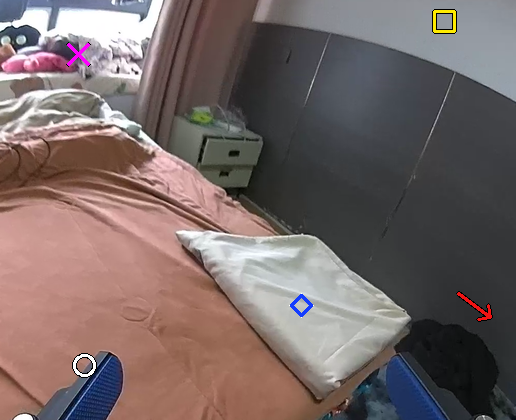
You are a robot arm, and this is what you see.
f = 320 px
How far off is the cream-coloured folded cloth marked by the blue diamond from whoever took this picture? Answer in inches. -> 20.9 inches
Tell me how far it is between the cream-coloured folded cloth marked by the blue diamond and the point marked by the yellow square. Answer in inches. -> 57.7 inches
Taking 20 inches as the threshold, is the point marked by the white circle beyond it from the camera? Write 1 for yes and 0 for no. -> 0
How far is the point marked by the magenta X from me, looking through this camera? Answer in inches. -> 57.9 inches
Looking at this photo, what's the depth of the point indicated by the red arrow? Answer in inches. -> 42.0 inches
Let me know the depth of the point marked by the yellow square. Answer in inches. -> 43.6 inches
